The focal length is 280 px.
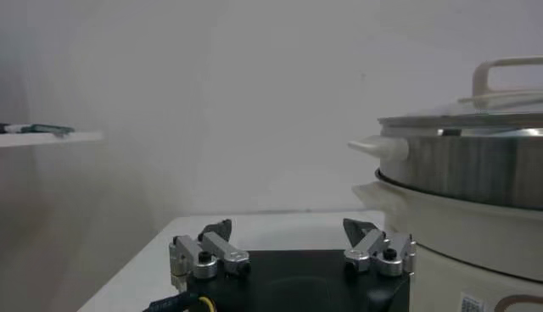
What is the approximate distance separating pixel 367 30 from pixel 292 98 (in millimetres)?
229

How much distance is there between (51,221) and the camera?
0.681m

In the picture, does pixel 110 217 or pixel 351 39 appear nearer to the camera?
pixel 351 39

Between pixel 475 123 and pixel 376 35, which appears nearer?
pixel 475 123

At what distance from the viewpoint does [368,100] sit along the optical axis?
651 millimetres

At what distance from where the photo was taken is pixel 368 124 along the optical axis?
0.659m

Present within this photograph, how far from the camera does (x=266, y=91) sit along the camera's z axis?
2.122ft

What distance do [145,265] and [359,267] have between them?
1.322ft

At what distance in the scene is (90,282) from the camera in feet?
2.300

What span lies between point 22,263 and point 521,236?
3.188 ft

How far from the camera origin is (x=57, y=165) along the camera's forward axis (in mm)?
664

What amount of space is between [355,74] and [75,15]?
0.650 m

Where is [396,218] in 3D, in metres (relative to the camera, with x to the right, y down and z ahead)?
(0.130, 0.063, 0.295)

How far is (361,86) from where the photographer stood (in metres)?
0.646

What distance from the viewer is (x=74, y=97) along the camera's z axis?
0.645 metres

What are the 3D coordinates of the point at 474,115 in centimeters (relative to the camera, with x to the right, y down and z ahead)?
(16.0, -3.4, 22.1)

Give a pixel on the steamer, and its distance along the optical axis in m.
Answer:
(475, 178), 0.225 m

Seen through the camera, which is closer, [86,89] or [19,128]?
[19,128]
